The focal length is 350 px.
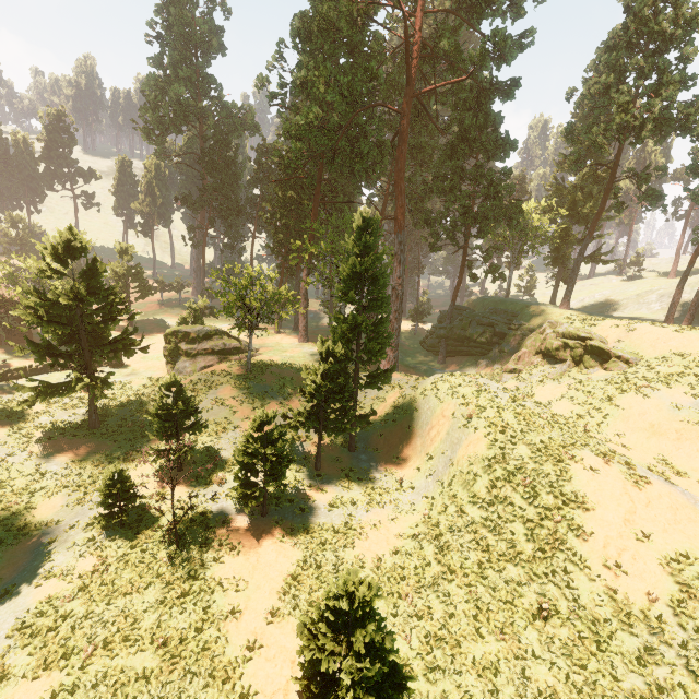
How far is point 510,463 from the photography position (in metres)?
17.8

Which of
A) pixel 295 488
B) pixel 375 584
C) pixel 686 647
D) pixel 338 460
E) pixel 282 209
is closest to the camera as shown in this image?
pixel 375 584

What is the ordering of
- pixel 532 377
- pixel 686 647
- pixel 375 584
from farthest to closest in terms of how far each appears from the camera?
pixel 532 377, pixel 686 647, pixel 375 584

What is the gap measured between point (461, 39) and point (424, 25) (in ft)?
29.0

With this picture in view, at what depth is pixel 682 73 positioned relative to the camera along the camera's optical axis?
92.2 ft

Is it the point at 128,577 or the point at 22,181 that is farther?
the point at 22,181

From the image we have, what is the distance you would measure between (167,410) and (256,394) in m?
10.6

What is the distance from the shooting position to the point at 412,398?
26406mm

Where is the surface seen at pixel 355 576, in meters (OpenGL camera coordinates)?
(0.15, -5.83, -8.99)

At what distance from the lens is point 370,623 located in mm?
8492

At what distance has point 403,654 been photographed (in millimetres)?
12453

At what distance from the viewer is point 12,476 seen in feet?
68.7

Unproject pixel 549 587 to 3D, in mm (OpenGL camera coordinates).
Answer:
(7710, -9139, -13445)

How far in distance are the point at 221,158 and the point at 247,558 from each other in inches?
2431

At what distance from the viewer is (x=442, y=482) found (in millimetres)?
20047

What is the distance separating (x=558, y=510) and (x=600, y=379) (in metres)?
13.2

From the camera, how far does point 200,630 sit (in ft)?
42.4

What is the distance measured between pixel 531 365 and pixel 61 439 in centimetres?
3756

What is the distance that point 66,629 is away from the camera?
1288 centimetres

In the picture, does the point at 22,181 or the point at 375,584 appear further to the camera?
the point at 22,181

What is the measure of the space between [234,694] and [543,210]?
58.4 meters

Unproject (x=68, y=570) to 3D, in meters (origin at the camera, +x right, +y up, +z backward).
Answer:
(-12.18, -9.58, -15.14)

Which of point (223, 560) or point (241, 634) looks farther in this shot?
point (223, 560)
